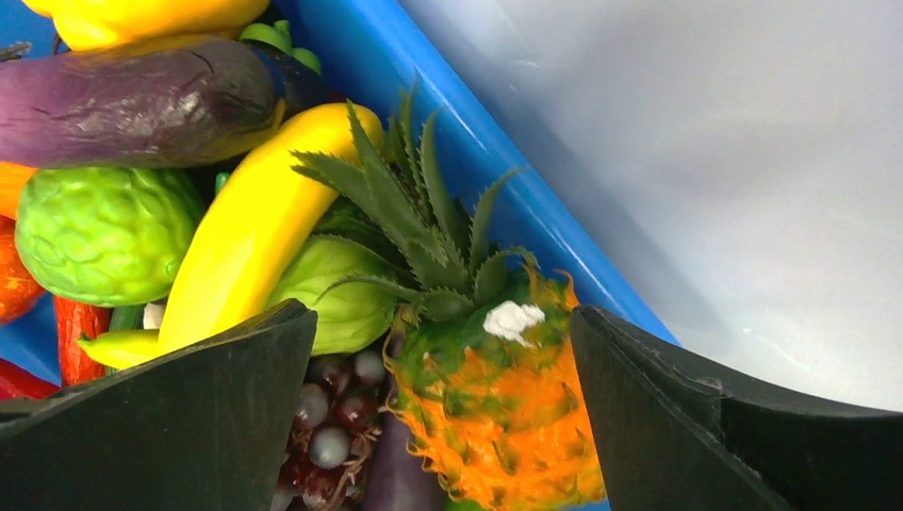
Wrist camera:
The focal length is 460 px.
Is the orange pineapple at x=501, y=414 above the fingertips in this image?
no

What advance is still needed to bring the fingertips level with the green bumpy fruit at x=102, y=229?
39 millimetres

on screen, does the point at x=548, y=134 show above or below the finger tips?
above

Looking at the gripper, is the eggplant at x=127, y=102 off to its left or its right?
left

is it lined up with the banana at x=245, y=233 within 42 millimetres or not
no

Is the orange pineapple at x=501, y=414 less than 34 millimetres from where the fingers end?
no

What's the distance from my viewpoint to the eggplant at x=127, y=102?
152 millimetres

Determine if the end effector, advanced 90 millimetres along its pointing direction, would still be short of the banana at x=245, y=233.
no

